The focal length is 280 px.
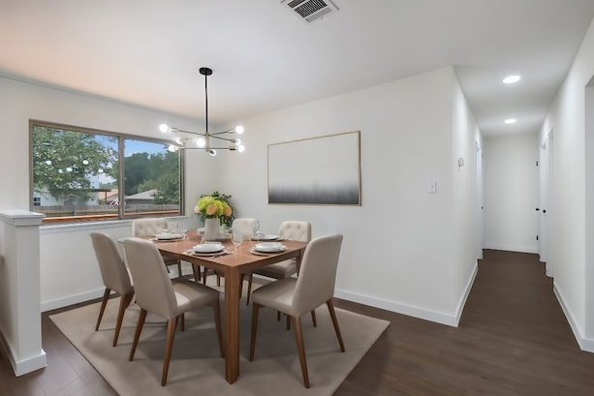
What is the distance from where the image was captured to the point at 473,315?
285 centimetres

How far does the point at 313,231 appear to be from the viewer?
3.62m

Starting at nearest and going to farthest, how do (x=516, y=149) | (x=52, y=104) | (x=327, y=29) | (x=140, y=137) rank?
1. (x=327, y=29)
2. (x=52, y=104)
3. (x=140, y=137)
4. (x=516, y=149)

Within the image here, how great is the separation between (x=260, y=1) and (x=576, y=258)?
326cm

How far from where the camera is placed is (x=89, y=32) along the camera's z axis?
2.04 m

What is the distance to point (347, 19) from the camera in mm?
1940

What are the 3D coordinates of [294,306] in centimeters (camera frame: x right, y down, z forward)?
(-2, 72, 186)

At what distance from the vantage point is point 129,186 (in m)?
3.77

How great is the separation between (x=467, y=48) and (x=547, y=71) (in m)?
1.12

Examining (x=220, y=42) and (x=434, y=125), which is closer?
(x=220, y=42)

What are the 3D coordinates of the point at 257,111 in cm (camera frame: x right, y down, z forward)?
(-58, -125, 408)

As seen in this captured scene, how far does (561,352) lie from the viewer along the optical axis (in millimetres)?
2152

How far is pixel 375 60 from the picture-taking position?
2535 millimetres

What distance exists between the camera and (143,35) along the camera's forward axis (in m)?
2.09

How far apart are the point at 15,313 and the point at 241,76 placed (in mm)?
2644

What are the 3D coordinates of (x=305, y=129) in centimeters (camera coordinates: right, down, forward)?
(11, -90, 369)

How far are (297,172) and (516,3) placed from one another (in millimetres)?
2550

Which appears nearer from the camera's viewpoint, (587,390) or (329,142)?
(587,390)

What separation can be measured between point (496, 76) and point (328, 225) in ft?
7.72

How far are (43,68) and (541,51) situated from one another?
4.42m

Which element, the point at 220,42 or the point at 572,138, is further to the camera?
the point at 572,138

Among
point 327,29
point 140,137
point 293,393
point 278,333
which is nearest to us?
point 293,393

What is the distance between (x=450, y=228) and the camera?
105 inches
